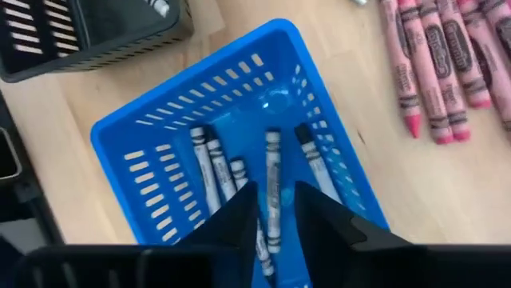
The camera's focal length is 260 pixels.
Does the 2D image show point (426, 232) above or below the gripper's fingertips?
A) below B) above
A) below
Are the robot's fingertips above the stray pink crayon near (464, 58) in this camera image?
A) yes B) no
B) no
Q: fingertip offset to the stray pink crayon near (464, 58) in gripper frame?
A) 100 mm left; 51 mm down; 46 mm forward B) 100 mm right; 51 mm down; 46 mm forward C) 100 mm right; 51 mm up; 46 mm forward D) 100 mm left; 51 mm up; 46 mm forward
C) 100 mm right; 51 mm up; 46 mm forward
